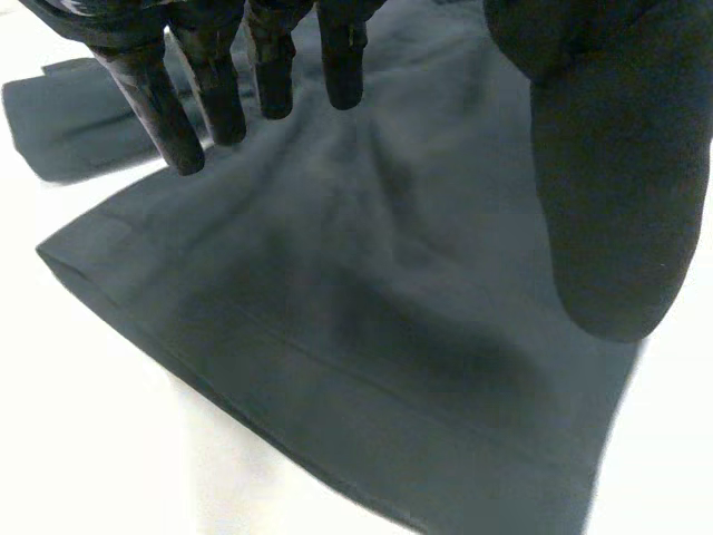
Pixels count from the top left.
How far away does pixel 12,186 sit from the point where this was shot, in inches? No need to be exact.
11 inches or so.

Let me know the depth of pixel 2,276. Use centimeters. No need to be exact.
The depth is 23 centimeters.

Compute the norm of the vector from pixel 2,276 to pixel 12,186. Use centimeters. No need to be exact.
Straight line: 8 centimeters.

